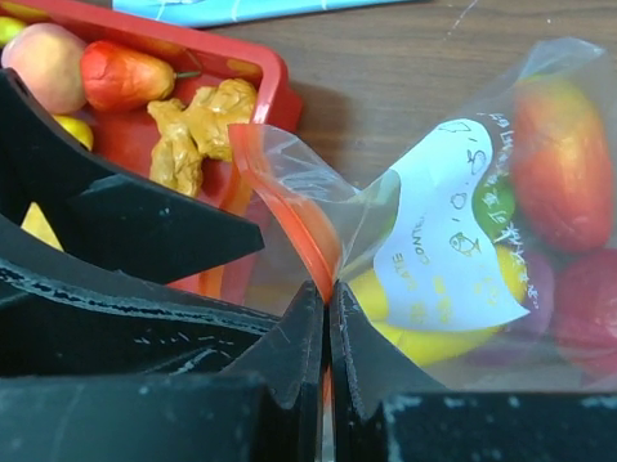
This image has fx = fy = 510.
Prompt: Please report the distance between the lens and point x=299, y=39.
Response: 41.7 cm

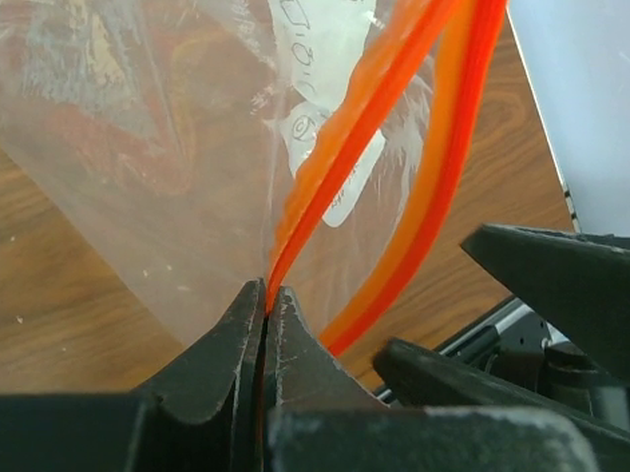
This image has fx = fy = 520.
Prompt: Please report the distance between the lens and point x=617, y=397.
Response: 39.1 cm

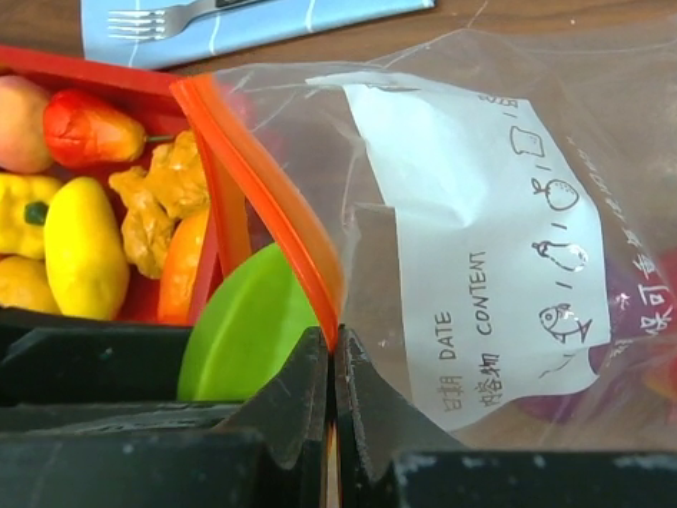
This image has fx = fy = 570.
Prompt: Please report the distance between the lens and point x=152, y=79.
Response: 35.5 cm

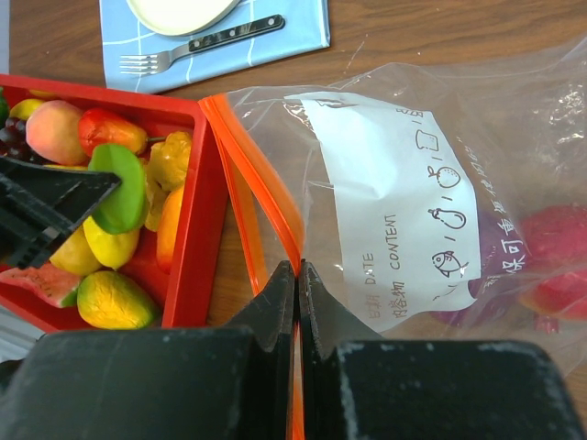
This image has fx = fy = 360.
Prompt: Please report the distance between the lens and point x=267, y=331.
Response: 7.8 cm

